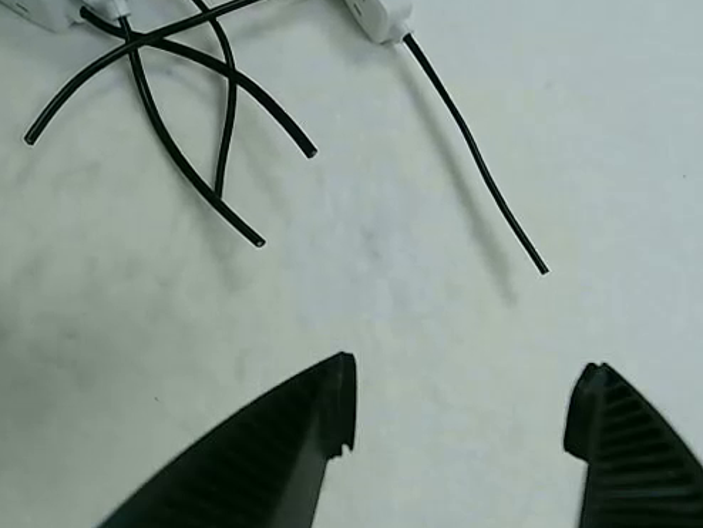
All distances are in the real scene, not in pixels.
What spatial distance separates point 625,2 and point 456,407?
0.774ft

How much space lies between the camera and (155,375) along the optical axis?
0.868ft

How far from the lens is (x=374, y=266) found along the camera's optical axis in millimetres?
287

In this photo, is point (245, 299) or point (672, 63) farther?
point (672, 63)

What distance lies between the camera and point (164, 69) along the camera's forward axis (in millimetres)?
300

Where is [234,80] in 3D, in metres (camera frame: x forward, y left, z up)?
(0.287, 0.052, 0.081)

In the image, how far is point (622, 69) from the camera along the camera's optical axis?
0.332 m

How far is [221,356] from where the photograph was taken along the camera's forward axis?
0.884 ft

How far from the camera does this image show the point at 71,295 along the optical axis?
269mm

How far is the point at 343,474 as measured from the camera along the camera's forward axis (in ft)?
0.866

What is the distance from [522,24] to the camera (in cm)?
33.1

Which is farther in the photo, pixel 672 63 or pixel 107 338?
pixel 672 63

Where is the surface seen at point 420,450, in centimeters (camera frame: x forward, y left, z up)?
(27.0, -2.9, -7.8)

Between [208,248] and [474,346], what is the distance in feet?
0.406

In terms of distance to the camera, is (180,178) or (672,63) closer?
(180,178)

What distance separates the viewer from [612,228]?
30.7cm

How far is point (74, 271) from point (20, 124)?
0.071 m

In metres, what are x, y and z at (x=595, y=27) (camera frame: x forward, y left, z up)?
(0.336, -0.128, 0.124)

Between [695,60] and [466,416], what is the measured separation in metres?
0.227

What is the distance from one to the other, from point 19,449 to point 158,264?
88 millimetres

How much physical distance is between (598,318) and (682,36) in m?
0.167
